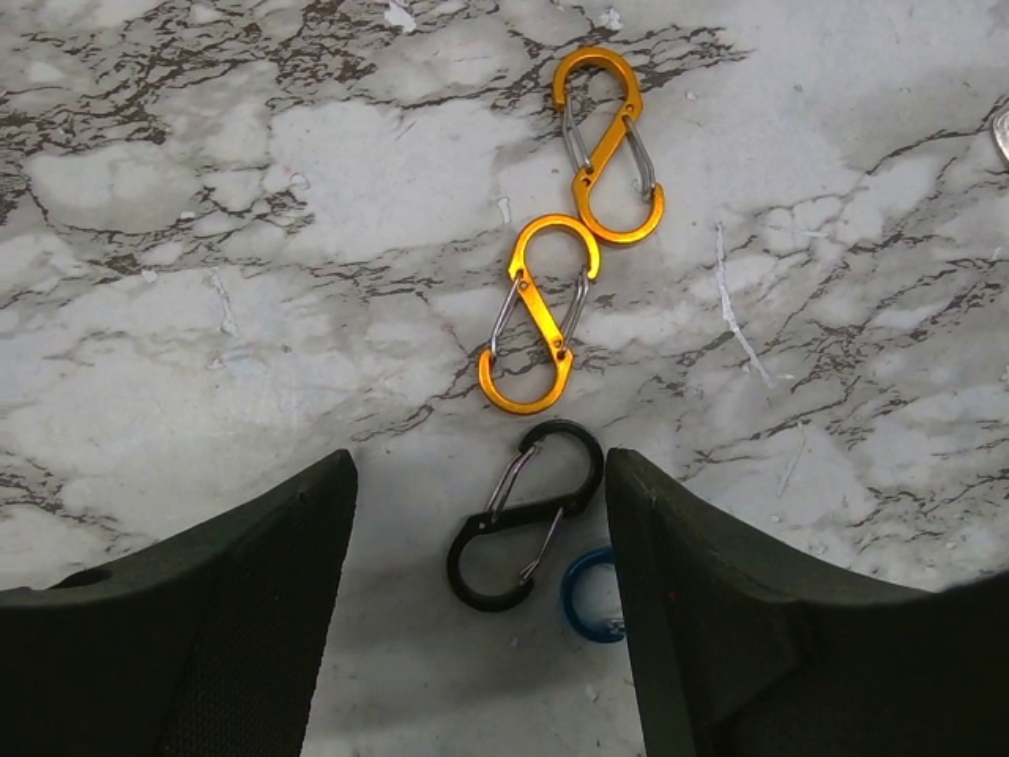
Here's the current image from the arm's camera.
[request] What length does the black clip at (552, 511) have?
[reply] 5.2 centimeters
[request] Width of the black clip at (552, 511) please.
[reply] 1.9 centimeters
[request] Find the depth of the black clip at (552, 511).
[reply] 15.4 centimeters
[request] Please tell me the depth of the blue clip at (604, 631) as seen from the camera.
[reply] 15.2 centimeters
